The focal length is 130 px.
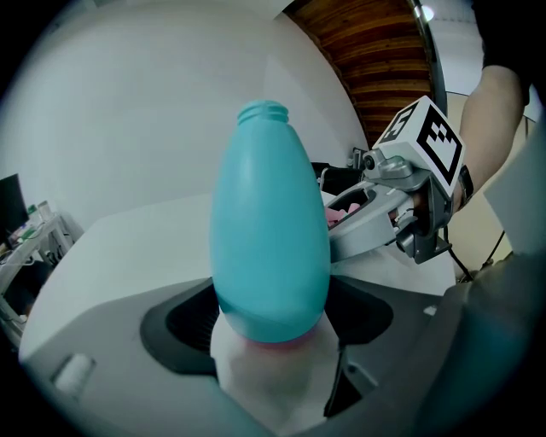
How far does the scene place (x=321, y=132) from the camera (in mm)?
1442

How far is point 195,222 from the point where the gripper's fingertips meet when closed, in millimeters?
247

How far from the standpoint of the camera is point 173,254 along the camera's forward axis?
0.578 feet

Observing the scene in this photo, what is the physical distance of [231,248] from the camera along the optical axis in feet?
0.194

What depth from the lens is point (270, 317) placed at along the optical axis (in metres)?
0.058

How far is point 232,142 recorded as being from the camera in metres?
0.061

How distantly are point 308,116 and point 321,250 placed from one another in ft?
5.643

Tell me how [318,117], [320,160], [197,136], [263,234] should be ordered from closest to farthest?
1. [263,234]
2. [197,136]
3. [318,117]
4. [320,160]

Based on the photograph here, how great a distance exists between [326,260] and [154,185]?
126.4cm

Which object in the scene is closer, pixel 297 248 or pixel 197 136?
pixel 297 248

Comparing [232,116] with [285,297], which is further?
[232,116]

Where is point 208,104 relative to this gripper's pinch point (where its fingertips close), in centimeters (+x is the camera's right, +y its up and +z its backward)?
(-52.1, 93.5, -65.0)

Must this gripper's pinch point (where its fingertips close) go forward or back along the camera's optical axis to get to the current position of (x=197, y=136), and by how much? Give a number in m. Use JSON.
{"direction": "forward", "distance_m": 0.724}

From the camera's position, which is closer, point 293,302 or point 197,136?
point 293,302

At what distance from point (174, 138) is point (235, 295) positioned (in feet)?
3.899

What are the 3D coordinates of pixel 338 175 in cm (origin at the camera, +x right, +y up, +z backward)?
(56.4, 35.5, -102.7)

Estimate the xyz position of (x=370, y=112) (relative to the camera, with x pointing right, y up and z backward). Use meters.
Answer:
(1.681, 1.802, -1.538)

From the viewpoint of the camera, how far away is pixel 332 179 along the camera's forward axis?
1005 millimetres

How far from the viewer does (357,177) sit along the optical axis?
1.277 meters

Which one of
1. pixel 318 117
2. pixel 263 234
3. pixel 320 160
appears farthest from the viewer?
pixel 320 160

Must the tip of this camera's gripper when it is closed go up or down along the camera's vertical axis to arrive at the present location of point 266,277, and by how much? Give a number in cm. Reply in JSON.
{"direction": "up", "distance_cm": 2.4}

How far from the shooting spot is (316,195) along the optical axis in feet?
0.202

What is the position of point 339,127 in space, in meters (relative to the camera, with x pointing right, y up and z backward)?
(0.976, 1.320, -1.574)

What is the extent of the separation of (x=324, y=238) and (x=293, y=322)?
5.0 centimetres

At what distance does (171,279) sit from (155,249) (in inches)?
3.45

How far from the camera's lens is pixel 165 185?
0.853 m

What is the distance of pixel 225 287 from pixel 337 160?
7.345 ft
